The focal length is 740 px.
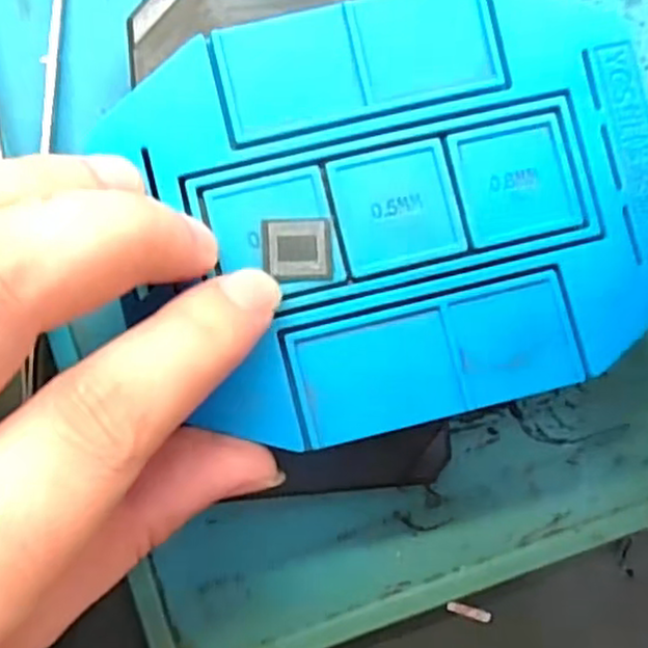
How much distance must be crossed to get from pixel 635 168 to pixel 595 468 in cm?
6.8

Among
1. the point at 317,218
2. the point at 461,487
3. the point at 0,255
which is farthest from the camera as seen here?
the point at 461,487

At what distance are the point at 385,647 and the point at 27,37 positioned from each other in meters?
0.16

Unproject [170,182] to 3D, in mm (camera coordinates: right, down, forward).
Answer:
(-31, -28, 148)

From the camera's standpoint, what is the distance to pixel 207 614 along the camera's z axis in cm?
16.1

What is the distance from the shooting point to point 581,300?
157 mm

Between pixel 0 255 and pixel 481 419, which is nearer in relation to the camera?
pixel 0 255

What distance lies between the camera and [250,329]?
133 mm

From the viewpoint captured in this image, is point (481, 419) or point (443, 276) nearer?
point (443, 276)

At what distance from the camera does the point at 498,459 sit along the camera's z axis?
17.4cm

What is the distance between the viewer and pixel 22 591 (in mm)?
96

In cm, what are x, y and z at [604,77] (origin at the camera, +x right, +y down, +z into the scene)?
(5.8, -5.2, 16.3)

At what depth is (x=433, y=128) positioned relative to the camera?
15.7 cm

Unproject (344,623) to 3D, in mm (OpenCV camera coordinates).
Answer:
(4, 68, 164)

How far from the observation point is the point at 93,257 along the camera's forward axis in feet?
0.36

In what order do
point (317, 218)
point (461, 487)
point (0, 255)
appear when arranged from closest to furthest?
point (0, 255) < point (317, 218) < point (461, 487)

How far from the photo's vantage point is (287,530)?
16.6 centimetres

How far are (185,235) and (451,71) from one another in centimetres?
6.8

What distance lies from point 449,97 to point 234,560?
0.363 ft

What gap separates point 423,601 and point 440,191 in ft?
0.30

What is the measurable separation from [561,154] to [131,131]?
8.9 centimetres

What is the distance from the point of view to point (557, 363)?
6.10 inches
